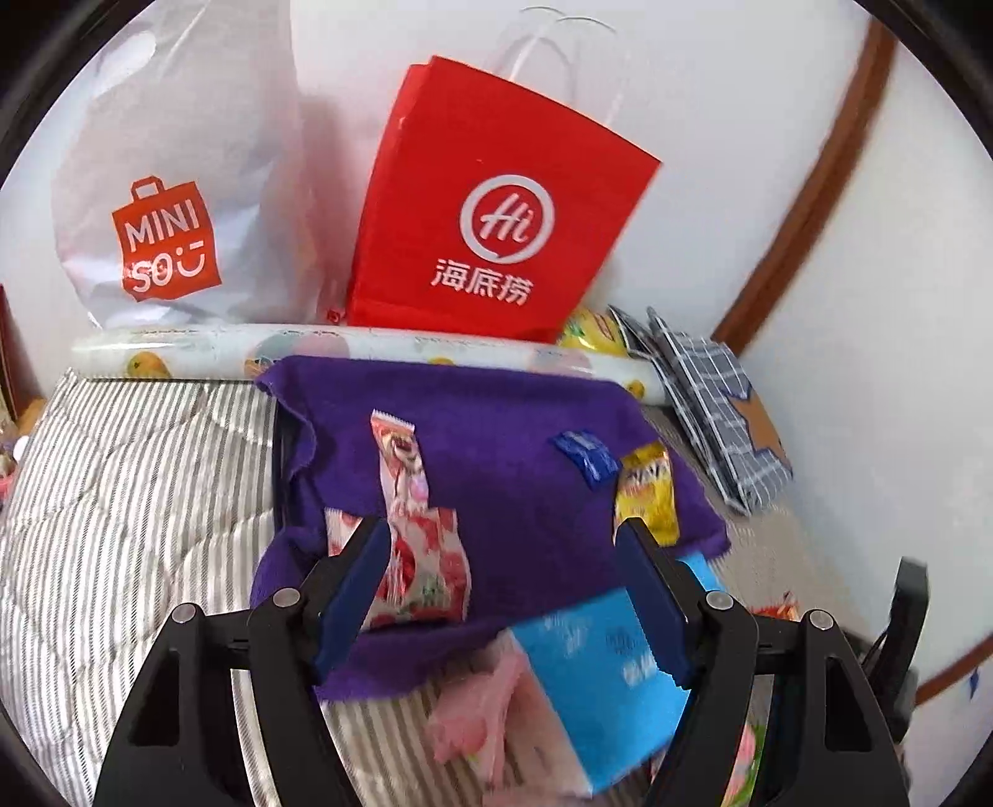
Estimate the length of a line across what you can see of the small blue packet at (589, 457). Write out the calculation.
Real size ~ 6.2 cm
Opposite edges: (566, 431), (611, 482)
Apparent size = sqrt((611 - 566)**2 + (482 - 431)**2) = 68 px
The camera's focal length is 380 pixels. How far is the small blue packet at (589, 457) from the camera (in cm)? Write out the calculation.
Distance from the camera = focal length * real size / apparent size = 380 * 6.2 / 68 = 34.6 cm
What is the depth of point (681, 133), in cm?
36.1
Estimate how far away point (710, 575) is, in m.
0.212
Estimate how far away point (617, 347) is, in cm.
50.5
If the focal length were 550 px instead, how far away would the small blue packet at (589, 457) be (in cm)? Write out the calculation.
Distance from the camera = focal length * real size / apparent size = 550 * 6.2 / 68 = 50.1 cm
